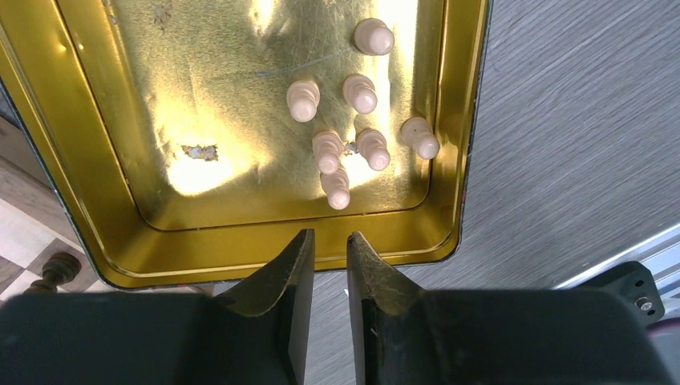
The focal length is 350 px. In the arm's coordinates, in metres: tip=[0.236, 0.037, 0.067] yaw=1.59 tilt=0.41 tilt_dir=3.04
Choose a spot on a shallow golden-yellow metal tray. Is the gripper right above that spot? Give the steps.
Shallow golden-yellow metal tray: at (147, 82)
Where the gripper would land: (326, 206)
Error right in the image ≈ -0.084 m
Error up in the image ≈ 0.059 m
Image right, in the arm's axes = (cos(yaw), sin(yaw)) = (cos(1.59), sin(1.59)) = (-0.019, 1.000)
Image up, in the arm's axes = (-sin(yaw), cos(yaw)) = (-1.000, -0.019)
Move = error right × image right + error up × image up = -0.084 × (-0.019, 1.000) + 0.059 × (-1.000, -0.019) = (-0.057, -0.085) m
Target = tip + move = (0.236, 0.037) + (-0.057, -0.085) = (0.179, -0.048) m
Distance to move = √((-0.057)² + (-0.085)²) = 0.102 m
Lined up (within 0.02 m)? 0.102 ≥ 0.02, so no
